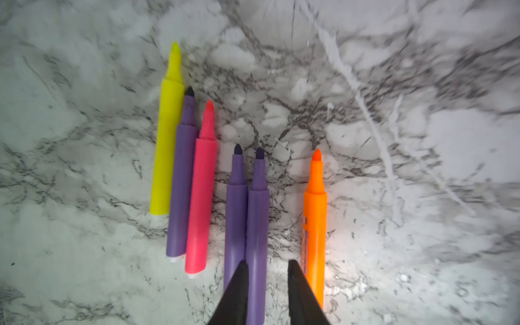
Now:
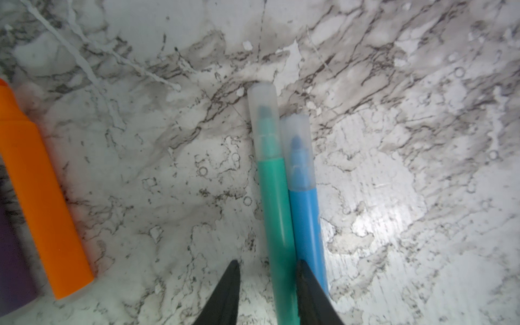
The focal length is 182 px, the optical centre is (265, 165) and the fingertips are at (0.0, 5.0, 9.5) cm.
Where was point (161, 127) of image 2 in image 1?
[437, 239]
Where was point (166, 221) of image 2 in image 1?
[403, 314]
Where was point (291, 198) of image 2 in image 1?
out of view
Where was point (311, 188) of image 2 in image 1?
out of view
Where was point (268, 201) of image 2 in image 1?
out of view
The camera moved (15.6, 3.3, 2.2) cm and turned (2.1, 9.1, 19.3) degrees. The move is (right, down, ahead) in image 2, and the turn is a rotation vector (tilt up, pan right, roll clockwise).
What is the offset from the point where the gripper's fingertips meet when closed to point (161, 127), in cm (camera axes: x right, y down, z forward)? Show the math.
Same point in image 1: (437, 239)
Lens distortion: small
Without the rotation = (437, 239) rotated by (-2.1, -9.1, -19.3) degrees = (404, 187)
Disparity in x = 404 − 161 = 243 px
Pixels from centre = 404 − 265 = 139 px
Depth = (focal length × move right − pixels from centre × move ahead) ÷ disparity = (182 × 15.6 − 139 × 2.2) ÷ 243 = (2839.2 − 305.8) ÷ 243 = 2533.4 ÷ 243 = 10.4 cm
Right of the camera ≈ -6.0 cm
Down from the camera ≈ -2.0 cm
Offset = (right, down, depth) − fingertips = (-6.0, -2.0, 10.4) − (0.0, 5.0, 9.5) = (-6.0, -7.0, 0.9) cm
Between the fingers? no
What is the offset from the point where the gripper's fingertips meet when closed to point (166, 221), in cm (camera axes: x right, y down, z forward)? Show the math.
Same point in image 1: (403, 314)
Lens distortion: small
Without the rotation = (403, 314) rotated by (-2.1, -9.1, -19.3) degrees = (402, 262)
Disparity in x = 402 − 166 = 236 px
Pixels from centre = 402 − 265 = 137 px
Depth = (focal length × move right − pixels from centre × move ahead) ÷ disparity = (182 × 15.6 − 137 × 2.2) ÷ 236 = (2839.2 − 301.4) ÷ 236 = 2537.8 ÷ 236 = 10.8 cm
Right of the camera ≈ -5.9 cm
Down from the camera ≈ 3.1 cm
Offset = (right, down, depth) − fingertips = (-5.9, 3.1, 10.8) − (0.0, 5.0, 9.5) = (-5.9, -1.9, 1.3) cm
Between the fingers? no
